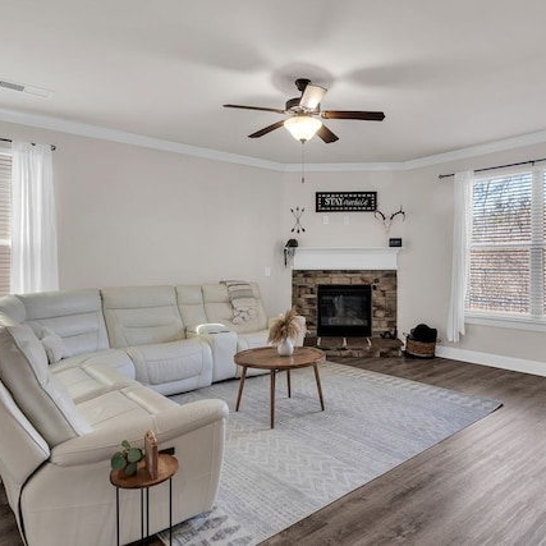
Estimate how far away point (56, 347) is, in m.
3.494
